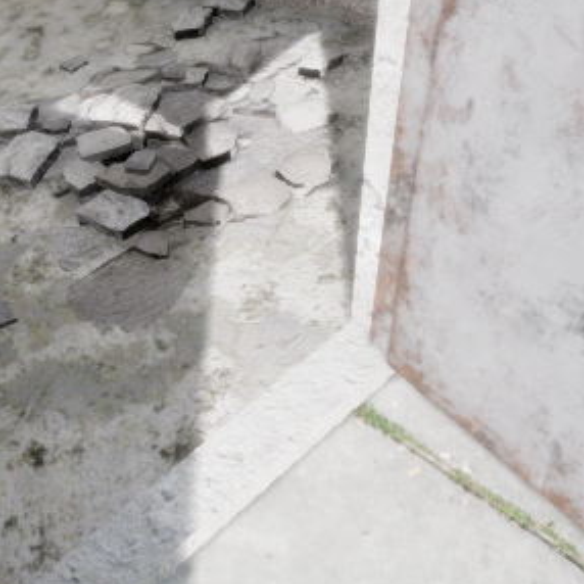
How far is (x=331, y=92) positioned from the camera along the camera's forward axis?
3443mm

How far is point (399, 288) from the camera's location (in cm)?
194

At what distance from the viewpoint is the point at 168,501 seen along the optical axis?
179 cm

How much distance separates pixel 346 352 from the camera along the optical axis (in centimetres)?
220

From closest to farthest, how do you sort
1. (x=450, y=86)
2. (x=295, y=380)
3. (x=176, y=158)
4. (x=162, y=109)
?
(x=450, y=86) < (x=295, y=380) < (x=176, y=158) < (x=162, y=109)

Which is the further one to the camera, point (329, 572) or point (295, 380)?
point (295, 380)

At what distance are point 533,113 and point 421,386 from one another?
93cm

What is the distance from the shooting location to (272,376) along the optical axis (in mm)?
2128

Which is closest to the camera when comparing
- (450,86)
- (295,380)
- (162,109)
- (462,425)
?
(450,86)

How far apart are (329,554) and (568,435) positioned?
666 mm

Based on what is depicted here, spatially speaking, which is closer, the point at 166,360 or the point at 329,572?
the point at 329,572

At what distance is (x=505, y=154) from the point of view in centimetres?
147

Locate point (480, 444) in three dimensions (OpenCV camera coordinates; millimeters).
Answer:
(545, 468, 2069)

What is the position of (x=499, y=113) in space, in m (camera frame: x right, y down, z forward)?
(0.38, -0.34, 1.44)

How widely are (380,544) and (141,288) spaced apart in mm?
1235

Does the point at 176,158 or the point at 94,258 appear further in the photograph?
the point at 176,158

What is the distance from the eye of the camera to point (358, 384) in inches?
82.9

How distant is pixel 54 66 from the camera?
152 inches

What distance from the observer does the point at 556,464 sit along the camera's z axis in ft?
5.72

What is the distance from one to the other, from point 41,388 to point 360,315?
110cm

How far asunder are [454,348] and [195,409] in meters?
0.78

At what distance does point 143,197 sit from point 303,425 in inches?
54.1

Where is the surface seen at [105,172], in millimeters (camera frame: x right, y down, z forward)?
(-813, -507, 2782)
